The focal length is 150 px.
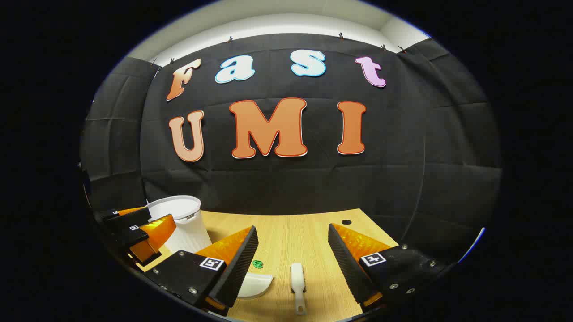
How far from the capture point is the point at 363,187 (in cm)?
71.7

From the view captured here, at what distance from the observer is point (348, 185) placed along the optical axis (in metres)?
0.714

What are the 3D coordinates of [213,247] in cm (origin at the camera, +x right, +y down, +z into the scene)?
(-5.8, 6.8, 9.9)

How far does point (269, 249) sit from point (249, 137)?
1.754 ft

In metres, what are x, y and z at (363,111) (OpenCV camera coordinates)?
(0.413, -0.370, 0.612)

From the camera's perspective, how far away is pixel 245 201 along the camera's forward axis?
745mm

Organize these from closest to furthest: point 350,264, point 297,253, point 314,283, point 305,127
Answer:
point 350,264
point 314,283
point 297,253
point 305,127

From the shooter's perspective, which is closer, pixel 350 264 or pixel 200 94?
pixel 350 264

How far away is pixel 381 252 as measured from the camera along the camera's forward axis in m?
0.070

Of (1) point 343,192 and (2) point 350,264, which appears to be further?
(1) point 343,192

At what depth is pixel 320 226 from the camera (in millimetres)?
629

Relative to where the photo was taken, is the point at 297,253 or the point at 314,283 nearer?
the point at 314,283

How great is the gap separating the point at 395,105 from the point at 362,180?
0.567 meters

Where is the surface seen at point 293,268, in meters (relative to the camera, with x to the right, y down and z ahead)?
(0.032, 0.306, 0.345)

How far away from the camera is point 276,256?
1.437 feet

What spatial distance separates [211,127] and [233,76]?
0.326 m

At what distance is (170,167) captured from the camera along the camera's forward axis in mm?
692

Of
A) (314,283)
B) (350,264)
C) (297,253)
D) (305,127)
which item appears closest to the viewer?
(350,264)

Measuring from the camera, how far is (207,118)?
60.9 cm

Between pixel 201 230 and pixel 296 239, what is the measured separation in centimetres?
36.5

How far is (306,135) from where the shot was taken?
64.1 centimetres

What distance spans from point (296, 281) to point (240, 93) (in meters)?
0.851
